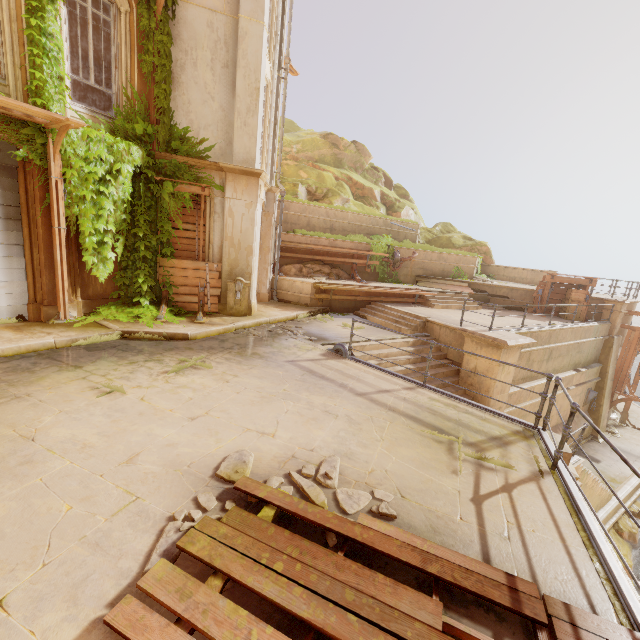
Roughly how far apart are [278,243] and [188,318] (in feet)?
17.4

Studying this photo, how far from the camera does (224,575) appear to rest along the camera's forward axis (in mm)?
2480

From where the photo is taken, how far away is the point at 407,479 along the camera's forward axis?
391 centimetres

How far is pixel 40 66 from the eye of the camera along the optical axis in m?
6.67

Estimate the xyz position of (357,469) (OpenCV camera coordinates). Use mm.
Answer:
(467, 1863, 3988)

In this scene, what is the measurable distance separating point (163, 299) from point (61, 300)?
2.44 meters

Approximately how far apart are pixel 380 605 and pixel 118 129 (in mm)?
10749

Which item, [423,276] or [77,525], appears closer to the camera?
[77,525]

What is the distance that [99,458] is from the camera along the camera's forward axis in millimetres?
3680

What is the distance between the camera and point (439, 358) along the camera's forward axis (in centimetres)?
1098

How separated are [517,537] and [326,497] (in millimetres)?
1965

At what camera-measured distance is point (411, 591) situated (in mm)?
2484

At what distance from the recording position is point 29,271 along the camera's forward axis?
742 centimetres

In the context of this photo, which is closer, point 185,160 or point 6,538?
point 6,538

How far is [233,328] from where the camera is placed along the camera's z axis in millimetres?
9227

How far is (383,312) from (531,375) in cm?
608

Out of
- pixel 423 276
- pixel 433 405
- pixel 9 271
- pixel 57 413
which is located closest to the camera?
pixel 57 413

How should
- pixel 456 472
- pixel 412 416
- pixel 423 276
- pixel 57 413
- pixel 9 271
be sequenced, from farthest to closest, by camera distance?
pixel 423 276, pixel 9 271, pixel 412 416, pixel 57 413, pixel 456 472

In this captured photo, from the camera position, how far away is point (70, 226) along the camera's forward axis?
7652mm

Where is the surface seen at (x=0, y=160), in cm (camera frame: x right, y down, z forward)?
(-665, -332, 666)

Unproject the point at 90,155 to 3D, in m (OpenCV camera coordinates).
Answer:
(-5.41, -3.88, 7.54)

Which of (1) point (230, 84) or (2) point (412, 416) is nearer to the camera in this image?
(2) point (412, 416)

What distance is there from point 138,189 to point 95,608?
921 centimetres
